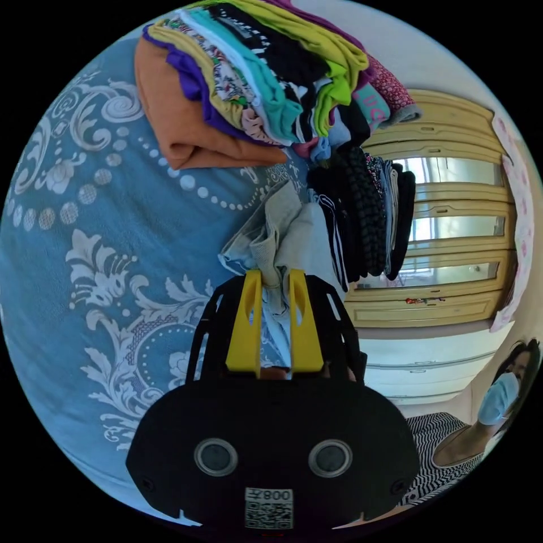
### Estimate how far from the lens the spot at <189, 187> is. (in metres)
0.202 metres.

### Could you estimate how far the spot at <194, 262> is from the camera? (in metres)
0.212 metres.

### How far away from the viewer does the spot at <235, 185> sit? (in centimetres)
28.4 centimetres.

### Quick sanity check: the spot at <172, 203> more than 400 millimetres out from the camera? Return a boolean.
False

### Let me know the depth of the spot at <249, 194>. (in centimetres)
31.6 centimetres.

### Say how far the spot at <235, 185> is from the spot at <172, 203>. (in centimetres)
14.6 centimetres.

